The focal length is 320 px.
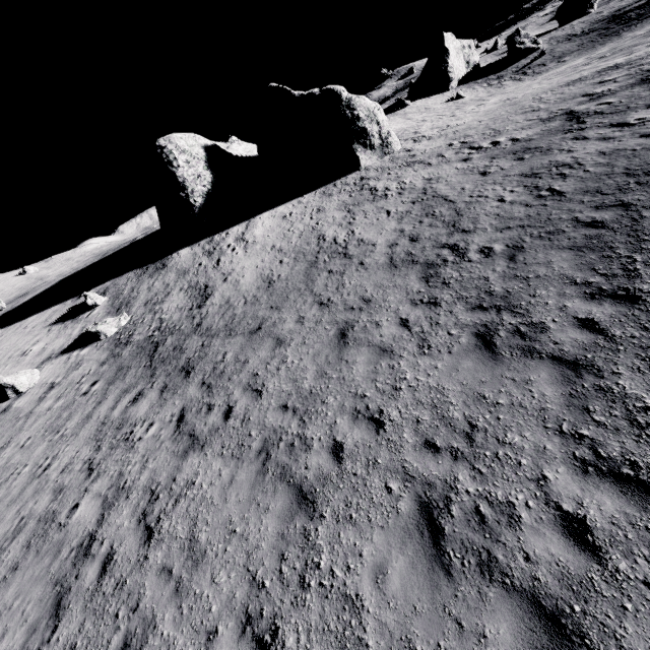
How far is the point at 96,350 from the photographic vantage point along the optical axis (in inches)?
664

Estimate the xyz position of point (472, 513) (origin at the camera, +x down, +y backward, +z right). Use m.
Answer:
(2.93, -5.05, 2.29)

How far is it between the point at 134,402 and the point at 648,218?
1686 centimetres

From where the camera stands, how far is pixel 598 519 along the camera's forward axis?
434cm

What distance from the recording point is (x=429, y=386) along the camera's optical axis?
729 centimetres

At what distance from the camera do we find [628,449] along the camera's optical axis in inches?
188

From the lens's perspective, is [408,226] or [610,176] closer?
[610,176]

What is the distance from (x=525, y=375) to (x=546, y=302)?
2.30m

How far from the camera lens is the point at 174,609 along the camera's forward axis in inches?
233

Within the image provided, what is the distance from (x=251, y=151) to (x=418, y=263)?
23959 millimetres

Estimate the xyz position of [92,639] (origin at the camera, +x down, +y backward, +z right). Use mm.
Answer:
(5920, -6121, -4371)

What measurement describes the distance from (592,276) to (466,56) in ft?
212

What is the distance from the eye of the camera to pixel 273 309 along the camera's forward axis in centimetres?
1348

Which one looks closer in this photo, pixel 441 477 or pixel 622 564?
pixel 622 564

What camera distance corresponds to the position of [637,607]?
11.9 ft

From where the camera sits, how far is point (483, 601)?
4.23 metres

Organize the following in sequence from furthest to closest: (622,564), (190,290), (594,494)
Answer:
(190,290) → (594,494) → (622,564)

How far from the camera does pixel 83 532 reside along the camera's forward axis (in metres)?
8.28

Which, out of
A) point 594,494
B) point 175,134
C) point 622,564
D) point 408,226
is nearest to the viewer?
point 622,564

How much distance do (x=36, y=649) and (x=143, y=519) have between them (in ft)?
8.48

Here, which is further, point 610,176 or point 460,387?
point 610,176

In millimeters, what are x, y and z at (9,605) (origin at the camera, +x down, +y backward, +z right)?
(6426, -7438, -7217)

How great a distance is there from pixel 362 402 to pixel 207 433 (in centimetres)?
471
